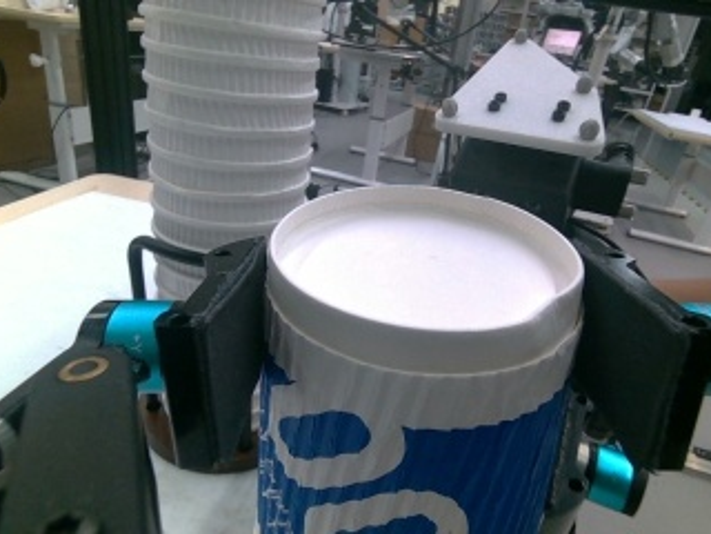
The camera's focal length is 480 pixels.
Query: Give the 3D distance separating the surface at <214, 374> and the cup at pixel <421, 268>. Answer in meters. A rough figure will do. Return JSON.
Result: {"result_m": 0.04}
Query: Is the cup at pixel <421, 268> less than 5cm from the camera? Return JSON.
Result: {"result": false}
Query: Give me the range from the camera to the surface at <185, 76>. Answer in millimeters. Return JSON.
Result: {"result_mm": 197}
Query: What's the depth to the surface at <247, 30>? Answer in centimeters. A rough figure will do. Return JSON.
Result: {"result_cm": 19}
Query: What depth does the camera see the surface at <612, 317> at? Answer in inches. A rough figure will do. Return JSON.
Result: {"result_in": 3}
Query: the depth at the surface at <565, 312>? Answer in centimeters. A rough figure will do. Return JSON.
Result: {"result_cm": 8}
